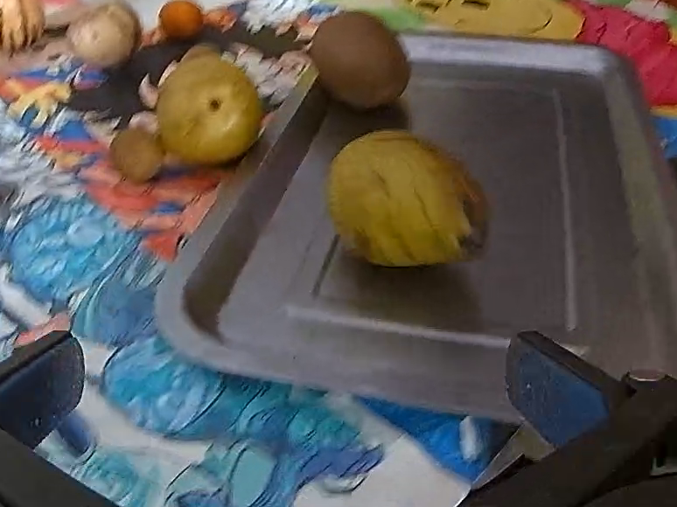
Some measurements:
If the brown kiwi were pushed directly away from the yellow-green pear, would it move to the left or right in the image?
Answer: right
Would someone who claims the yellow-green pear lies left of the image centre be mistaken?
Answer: no
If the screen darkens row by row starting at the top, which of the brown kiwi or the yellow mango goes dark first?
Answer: the brown kiwi
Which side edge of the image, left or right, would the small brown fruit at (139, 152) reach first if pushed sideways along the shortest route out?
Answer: left
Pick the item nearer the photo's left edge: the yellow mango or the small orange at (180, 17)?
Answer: the small orange
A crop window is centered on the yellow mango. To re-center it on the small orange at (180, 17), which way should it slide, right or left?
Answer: left
